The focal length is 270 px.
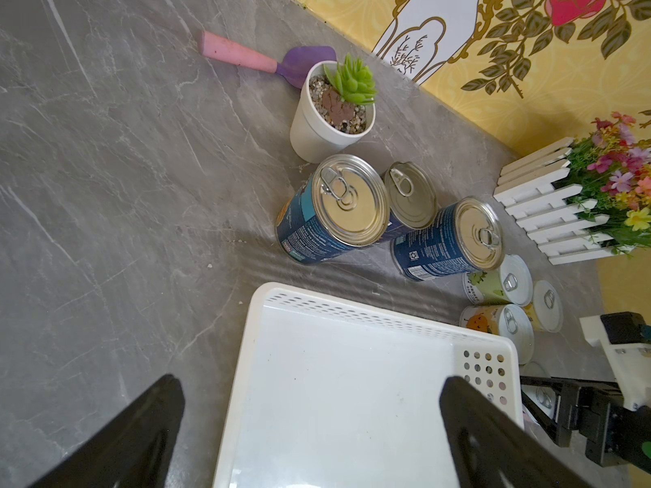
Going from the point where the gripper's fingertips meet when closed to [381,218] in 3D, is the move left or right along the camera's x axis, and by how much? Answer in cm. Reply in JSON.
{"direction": "right", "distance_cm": 6.1}

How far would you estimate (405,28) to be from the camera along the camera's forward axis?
0.474m

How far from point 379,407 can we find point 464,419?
0.296 m

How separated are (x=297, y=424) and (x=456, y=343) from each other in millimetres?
245

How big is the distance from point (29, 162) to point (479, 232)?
475 mm

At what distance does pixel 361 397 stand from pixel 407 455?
0.093 m

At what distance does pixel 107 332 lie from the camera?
9.22 inches

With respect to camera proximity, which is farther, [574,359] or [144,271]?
[574,359]

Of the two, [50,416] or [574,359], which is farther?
[574,359]

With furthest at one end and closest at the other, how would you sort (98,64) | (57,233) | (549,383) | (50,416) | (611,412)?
(549,383) > (611,412) > (98,64) > (57,233) > (50,416)

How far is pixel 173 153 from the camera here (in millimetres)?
293

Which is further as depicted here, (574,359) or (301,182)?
(574,359)

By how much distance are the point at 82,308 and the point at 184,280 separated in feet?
0.277

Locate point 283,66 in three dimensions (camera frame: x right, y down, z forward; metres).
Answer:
(-0.061, -0.238, 0.380)

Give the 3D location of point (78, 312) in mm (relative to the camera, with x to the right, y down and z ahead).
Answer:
(-219, 56, 227)

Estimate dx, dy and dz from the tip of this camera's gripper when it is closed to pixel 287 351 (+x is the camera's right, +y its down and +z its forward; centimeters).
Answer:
(-3.7, 6.5, 21.0)

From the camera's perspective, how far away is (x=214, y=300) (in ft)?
0.927

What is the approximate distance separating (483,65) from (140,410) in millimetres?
657

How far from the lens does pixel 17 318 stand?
208 mm

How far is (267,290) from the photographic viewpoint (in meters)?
0.228

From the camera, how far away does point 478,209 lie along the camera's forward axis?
347 millimetres

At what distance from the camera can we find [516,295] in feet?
1.399

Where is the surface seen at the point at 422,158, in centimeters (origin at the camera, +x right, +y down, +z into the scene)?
(17.0, -14.3, 49.4)

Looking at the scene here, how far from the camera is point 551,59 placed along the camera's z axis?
489 mm

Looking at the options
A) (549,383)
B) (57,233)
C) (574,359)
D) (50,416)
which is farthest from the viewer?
(574,359)

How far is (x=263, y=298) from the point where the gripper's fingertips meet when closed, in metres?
0.137

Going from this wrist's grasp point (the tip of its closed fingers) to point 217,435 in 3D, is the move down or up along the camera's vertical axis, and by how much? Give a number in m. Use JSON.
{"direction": "down", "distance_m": 0.124}
